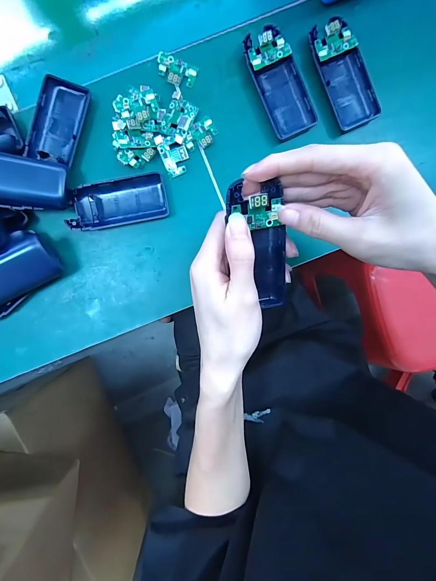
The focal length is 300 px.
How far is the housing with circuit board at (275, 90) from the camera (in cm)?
30.5
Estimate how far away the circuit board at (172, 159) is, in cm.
30.8
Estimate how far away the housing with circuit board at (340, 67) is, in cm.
30.6
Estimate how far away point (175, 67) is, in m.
0.299
